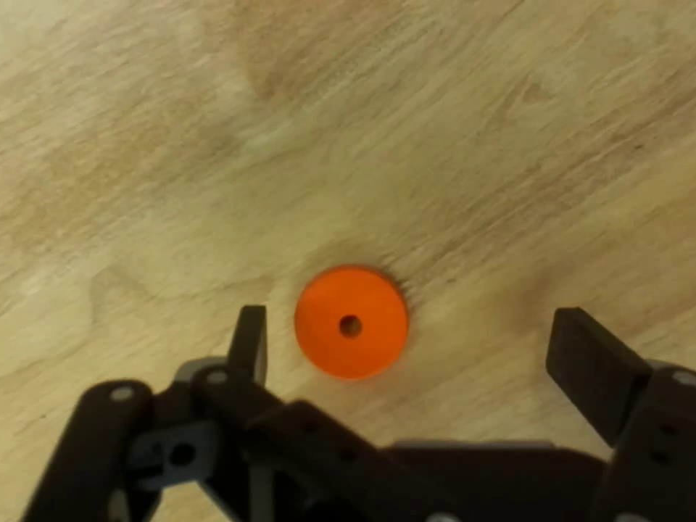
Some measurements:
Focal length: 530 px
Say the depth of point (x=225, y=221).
0.179 meters.
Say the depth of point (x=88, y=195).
0.179 meters.
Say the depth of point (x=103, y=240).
0.180 meters.
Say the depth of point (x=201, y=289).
0.181 meters.
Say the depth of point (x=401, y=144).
0.176 meters.
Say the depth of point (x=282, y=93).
0.176 meters.
